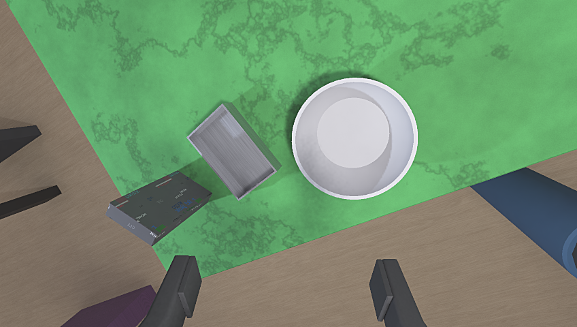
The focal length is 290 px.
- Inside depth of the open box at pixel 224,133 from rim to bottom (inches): 1.0
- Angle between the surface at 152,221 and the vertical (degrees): 0
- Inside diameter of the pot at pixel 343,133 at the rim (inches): 5.0
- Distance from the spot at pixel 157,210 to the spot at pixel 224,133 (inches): 5.3
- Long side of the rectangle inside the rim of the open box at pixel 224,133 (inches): 4.3
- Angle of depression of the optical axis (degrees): 71
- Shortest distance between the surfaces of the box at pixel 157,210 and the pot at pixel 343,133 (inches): 6.2
